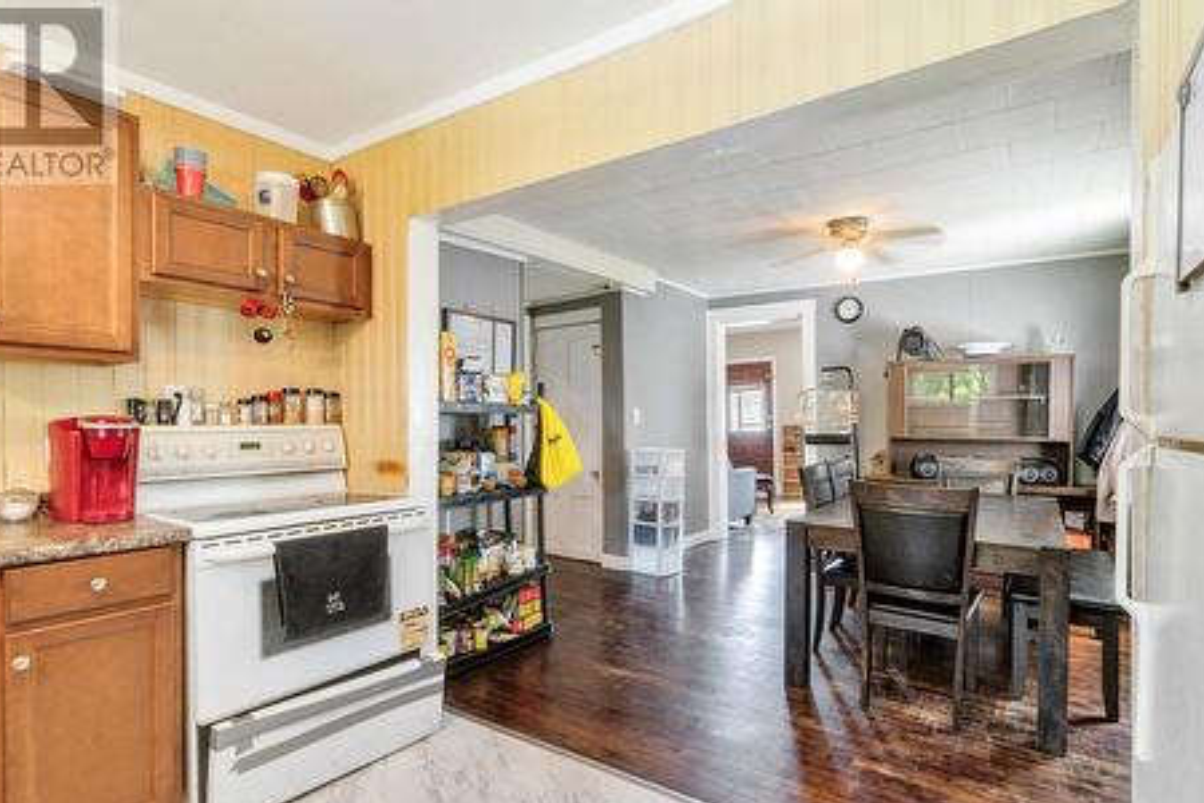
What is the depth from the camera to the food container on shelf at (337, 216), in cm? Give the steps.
Edge pixels: (312, 214), (360, 214)
Actual span across the line of sight ≈ 21.3 cm
Span in pixels = 360 - 312 = 48 px
Focal length ≈ 660 px
Distance = focal length * actual span / span in pixels = 660 * 21.3 / 48 = 292.9 cm
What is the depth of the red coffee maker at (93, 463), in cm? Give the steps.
Edge pixels: (93, 415), (93, 524)
Actual span across the line of sight ≈ 34.7 cm
Span in pixels = 524 - 415 = 109 px
Distance = focal length * actual span / span in pixels = 660 * 34.7 / 109 = 210.1 cm
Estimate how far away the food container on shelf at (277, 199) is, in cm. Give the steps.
Edge pixels: (276, 171), (276, 219)
Actual span across the line of sight ≈ 19.6 cm
Span in pixels = 219 - 171 = 48 px
Distance = focal length * actual span / span in pixels = 660 * 19.6 / 48 = 269.5 cm
